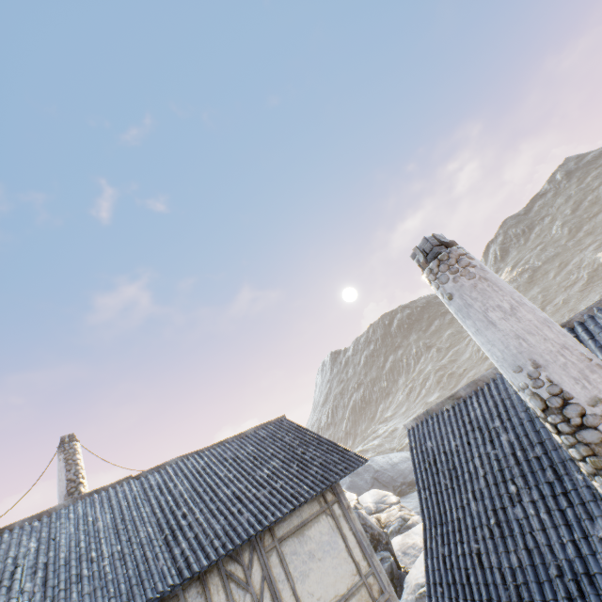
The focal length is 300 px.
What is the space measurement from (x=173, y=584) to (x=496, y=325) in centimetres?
751

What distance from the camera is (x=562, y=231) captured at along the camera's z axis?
70.3 m

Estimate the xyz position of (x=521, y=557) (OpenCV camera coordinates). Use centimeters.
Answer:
(365, 424, 498)

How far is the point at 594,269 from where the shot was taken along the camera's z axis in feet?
157

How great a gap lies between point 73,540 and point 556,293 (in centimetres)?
6819

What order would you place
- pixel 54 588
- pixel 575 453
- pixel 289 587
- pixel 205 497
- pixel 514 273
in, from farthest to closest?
pixel 514 273
pixel 205 497
pixel 289 587
pixel 54 588
pixel 575 453

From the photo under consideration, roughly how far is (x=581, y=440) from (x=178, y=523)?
8.44 m

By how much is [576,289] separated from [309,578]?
6061 cm

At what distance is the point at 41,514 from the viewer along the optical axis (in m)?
8.15

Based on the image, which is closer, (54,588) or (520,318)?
(520,318)

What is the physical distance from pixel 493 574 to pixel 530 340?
4558 millimetres

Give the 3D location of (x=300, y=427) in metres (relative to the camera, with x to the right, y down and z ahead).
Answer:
(-0.02, 5.06, 12.05)

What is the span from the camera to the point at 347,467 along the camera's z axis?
29.8 ft

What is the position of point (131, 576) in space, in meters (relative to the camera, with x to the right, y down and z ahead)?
(-3.43, 5.55, 6.07)

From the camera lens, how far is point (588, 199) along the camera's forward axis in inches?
2827

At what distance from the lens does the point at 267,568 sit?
23.3 ft

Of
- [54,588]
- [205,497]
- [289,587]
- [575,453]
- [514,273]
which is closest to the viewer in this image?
[575,453]

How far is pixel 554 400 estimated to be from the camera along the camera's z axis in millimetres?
3469

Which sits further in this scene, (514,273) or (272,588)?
(514,273)

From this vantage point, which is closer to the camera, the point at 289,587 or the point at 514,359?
the point at 514,359

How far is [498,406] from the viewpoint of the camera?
256 inches

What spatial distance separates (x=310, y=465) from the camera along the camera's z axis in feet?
31.0

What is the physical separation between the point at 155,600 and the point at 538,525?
22.8 feet
